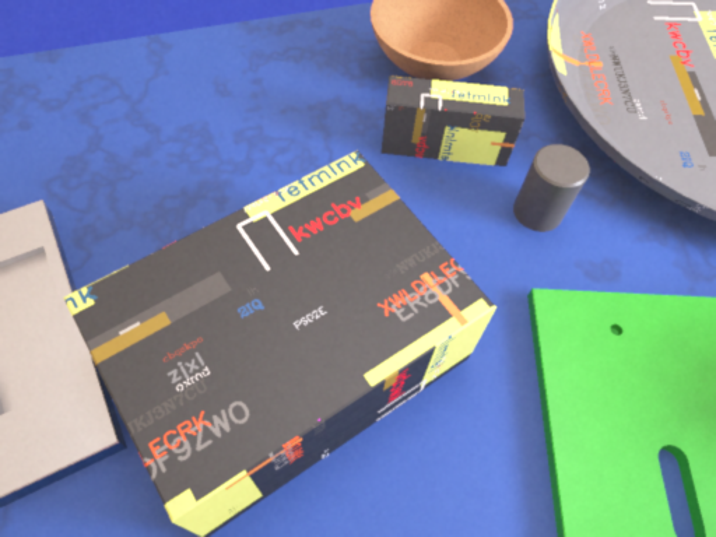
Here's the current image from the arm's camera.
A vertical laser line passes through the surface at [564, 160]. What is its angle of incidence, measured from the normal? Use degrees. 0
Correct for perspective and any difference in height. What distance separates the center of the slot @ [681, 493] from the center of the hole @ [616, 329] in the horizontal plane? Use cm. 7
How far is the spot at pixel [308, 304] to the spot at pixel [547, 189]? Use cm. 13
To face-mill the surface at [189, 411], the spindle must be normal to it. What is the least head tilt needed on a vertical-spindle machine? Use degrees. 0
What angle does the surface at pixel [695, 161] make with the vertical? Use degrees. 90
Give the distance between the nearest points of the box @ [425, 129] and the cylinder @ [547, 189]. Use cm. 2
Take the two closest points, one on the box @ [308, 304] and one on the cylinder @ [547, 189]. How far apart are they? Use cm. 7
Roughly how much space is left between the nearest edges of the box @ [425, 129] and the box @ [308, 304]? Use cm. 5
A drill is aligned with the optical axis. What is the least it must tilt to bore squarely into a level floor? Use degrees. 30
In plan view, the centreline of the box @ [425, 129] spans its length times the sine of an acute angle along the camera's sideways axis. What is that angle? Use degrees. 87
